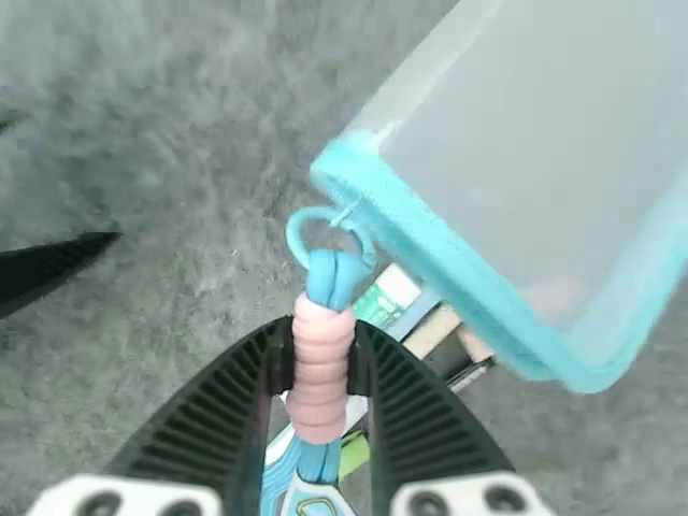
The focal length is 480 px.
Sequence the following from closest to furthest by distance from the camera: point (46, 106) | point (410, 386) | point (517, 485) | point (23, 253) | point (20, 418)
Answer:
1. point (517, 485)
2. point (410, 386)
3. point (23, 253)
4. point (46, 106)
5. point (20, 418)

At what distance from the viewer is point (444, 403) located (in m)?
0.098

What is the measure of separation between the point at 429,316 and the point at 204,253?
110mm

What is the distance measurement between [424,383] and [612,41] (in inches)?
7.62

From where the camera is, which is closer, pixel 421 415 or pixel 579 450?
pixel 421 415

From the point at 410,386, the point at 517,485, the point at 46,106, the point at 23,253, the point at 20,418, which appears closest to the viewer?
the point at 517,485

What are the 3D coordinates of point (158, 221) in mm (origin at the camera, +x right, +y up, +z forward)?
(-88, 17, 220)

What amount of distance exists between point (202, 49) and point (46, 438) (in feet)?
0.658

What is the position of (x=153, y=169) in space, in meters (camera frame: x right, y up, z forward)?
(-0.088, 0.039, 0.214)

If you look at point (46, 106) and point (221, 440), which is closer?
point (221, 440)

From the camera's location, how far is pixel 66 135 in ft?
0.682

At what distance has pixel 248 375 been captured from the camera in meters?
0.107

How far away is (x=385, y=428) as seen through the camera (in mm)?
94

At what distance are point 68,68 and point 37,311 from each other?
11.0 centimetres

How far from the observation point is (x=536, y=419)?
256 mm

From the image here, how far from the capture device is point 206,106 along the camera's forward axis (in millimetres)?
208

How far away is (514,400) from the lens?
0.830ft

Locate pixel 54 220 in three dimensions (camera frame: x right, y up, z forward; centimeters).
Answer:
(-13.4, 1.7, 21.7)

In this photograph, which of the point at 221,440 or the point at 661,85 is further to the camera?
the point at 661,85

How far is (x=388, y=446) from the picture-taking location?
8.9 centimetres

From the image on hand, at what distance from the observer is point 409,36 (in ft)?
0.678

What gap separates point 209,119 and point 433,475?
6.99 inches

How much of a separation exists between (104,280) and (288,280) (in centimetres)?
8.4
